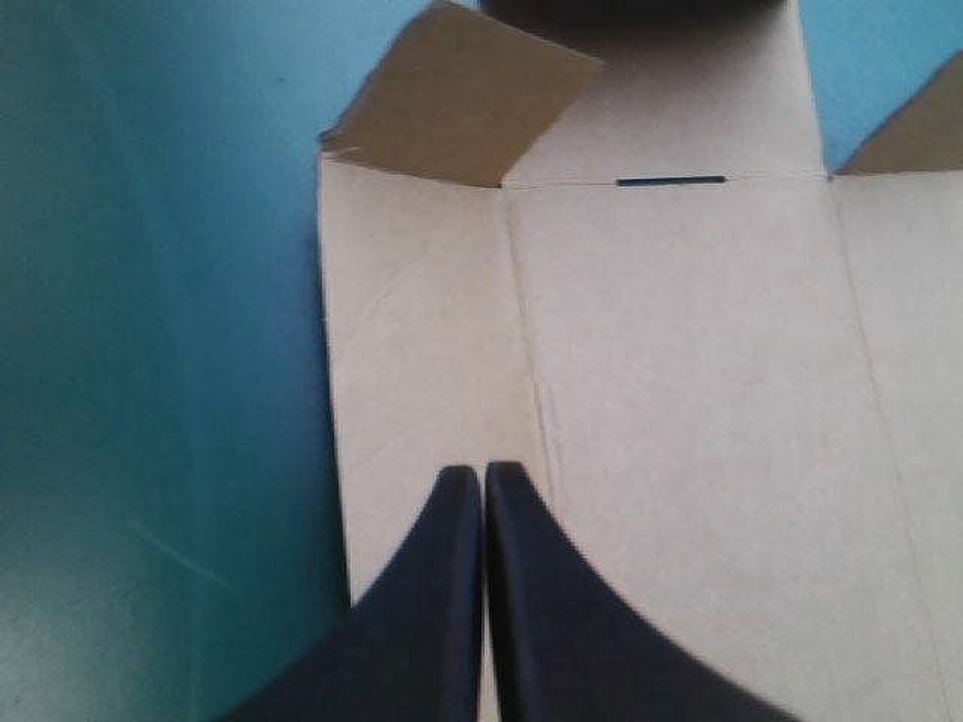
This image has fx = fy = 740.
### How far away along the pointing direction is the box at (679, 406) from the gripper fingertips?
Around 22.0 centimetres

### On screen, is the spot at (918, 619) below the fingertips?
Yes

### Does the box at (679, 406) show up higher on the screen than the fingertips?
Yes

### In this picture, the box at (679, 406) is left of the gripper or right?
Right

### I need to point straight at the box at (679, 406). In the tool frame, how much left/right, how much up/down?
Right: 9.9 centimetres and down: 9.3 centimetres

